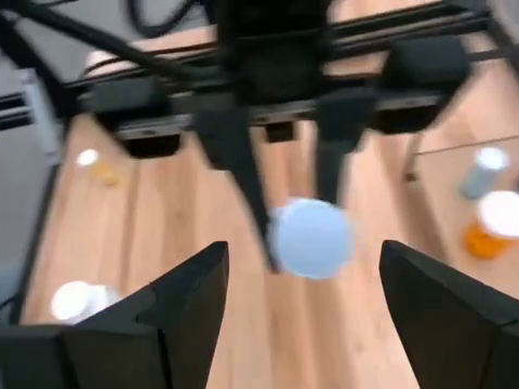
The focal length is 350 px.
- alignment offset from the gripper's centerline to the white cap: 0.002 m to the right / 0.003 m up
- end effector advance needed to reach the white cap: 0.006 m
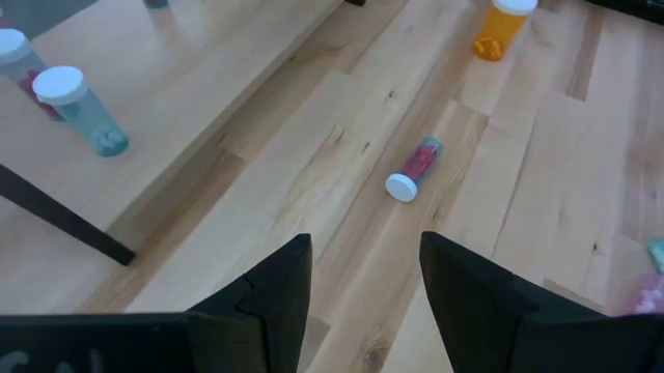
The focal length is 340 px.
- end effector advance needed to reach the pink-red vial near 415,170: 0.182 m
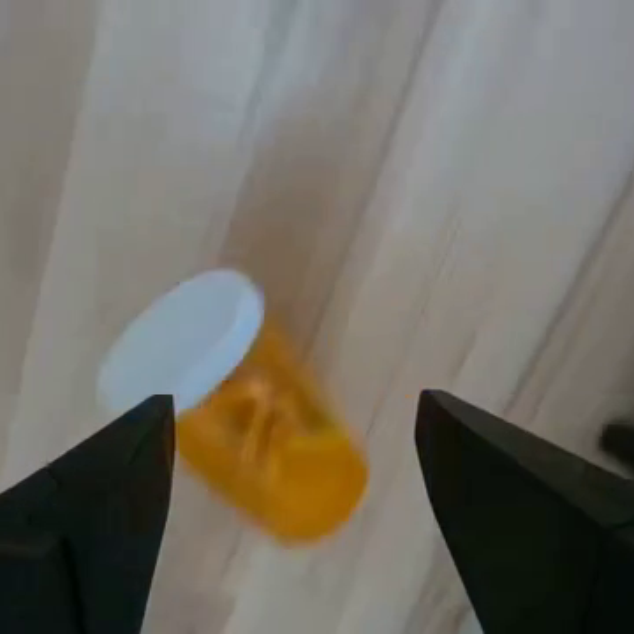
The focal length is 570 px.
- end effector advance needed to reach the orange bottle near 261,432: 0.024 m
